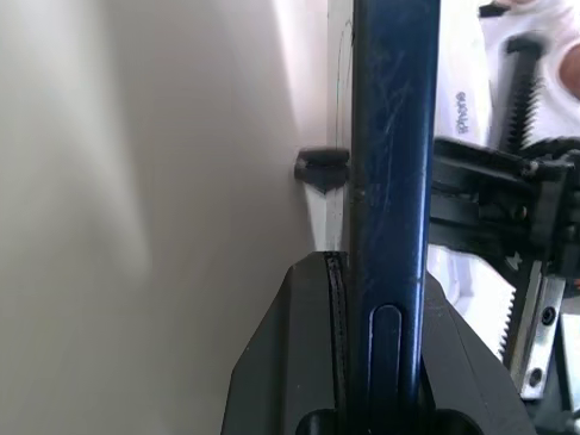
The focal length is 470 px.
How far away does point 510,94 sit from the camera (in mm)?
163

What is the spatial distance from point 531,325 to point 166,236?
11.1 centimetres

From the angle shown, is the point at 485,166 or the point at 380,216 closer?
the point at 380,216

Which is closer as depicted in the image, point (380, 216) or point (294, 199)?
point (380, 216)

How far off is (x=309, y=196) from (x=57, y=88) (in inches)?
3.24

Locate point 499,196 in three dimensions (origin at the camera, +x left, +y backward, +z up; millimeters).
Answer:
(-62, -136, 6)

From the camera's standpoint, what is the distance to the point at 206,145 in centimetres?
11.3

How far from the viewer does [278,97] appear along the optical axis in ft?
0.474

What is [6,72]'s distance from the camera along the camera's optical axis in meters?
0.079

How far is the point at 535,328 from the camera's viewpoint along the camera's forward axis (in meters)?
0.139

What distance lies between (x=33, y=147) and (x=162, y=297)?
35 millimetres

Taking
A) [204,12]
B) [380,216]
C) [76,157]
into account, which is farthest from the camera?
[204,12]

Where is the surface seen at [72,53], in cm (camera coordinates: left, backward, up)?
(4.0, -8.8, 3.0)

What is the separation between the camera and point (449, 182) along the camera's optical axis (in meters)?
0.133

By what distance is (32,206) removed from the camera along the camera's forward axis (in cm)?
7.9

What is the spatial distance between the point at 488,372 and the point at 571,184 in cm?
8.7

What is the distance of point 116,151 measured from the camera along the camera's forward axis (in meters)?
0.091

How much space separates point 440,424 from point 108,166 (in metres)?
0.071

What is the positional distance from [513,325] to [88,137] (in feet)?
0.421

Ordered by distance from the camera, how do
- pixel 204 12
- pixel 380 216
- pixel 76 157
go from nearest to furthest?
pixel 380 216 → pixel 76 157 → pixel 204 12

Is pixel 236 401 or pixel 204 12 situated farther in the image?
pixel 204 12

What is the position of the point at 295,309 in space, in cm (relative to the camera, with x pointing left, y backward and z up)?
(-0.1, -7.1, -1.4)

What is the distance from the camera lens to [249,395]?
60mm
